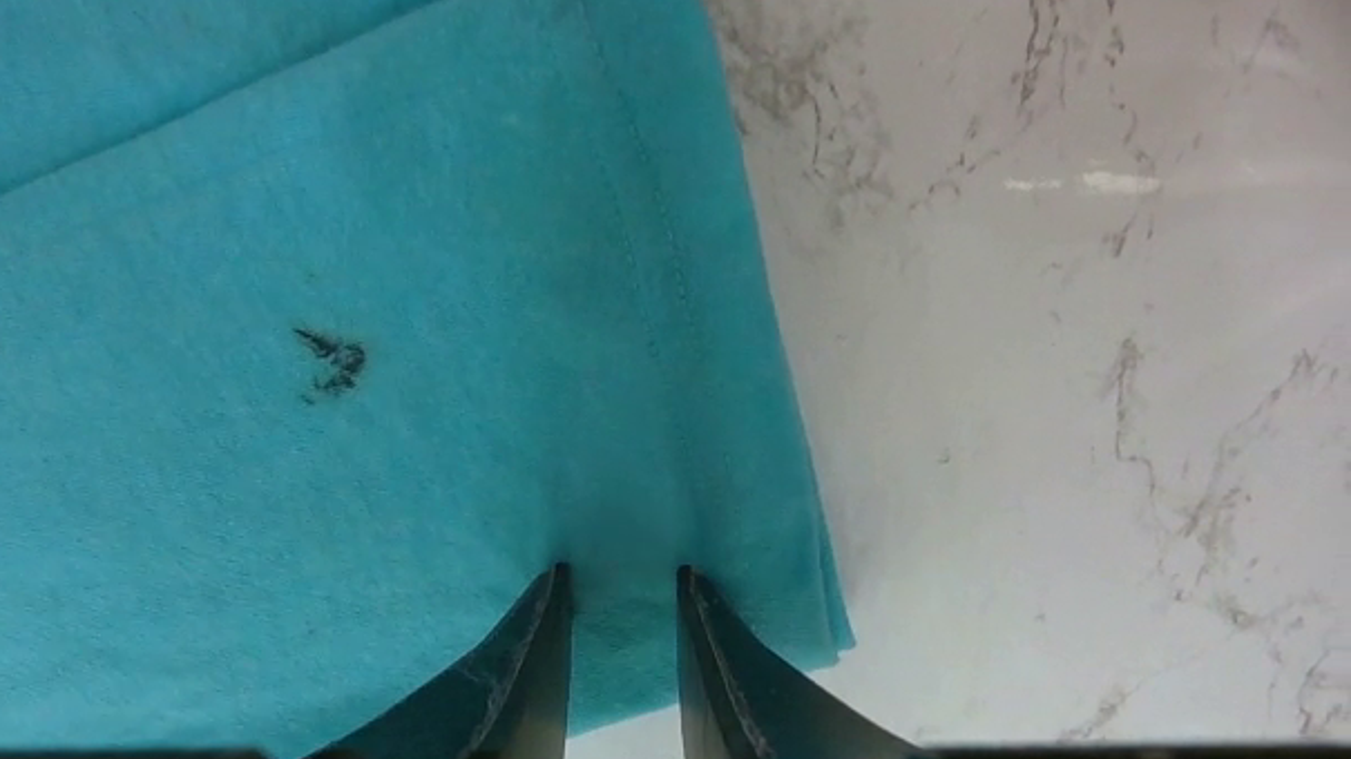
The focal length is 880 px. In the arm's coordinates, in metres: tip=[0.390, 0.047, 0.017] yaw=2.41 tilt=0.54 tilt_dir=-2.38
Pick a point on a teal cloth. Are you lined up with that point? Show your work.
Teal cloth: pixel (347, 304)
Going straight down, the gripper lands at: (620, 584)
Error right in the picture ≈ -0.041 m
Error up in the picture ≈ 0.050 m
Picture right, in the arm's axes = (cos(yaw), sin(yaw)) = (cos(2.41), sin(2.41)) = (-0.744, 0.668)
Picture up, in the arm's axes = (-sin(yaw), cos(yaw)) = (-0.668, -0.744)
Move = error right * picture right + error up * picture up = -0.041 * (-0.744, 0.668) + 0.050 * (-0.668, -0.744) = (-0.003, -0.065) m
Goal = tip + move = (0.390, 0.047) + (-0.003, -0.065) = (0.387, -0.018) m
Distance to move = sqrt((-0.003)^2 + (-0.065)^2) = 0.065 m
Lined up (within 0.02 m)? 0.065 >= 0.02, so no
